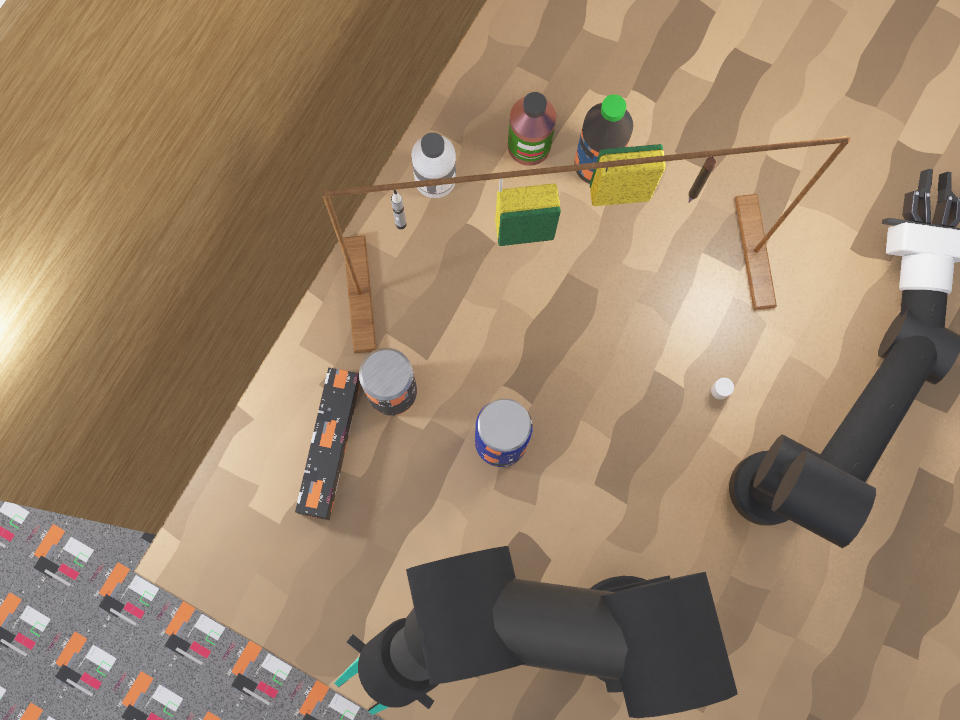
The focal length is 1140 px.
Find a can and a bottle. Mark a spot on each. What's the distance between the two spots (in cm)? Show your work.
Can: at (388, 381), depth ≈ 139.0 cm
Bottle: at (531, 129), depth ≈ 147.6 cm
Offset across the image ≈ 37.0 cm
Depth offset = 147.6 - 139.0 = 8.6 cm
Distance = √(offset across the image² + depth offset²) = √(37.0² + 8.6²) = 38.0 cm
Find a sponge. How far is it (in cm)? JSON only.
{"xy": [627, 176], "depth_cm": 120.2}
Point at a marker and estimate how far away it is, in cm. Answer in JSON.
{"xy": [702, 178], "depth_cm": 121.4}
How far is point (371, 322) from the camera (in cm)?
151.8
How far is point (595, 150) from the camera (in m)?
1.46
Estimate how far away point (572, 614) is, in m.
1.06
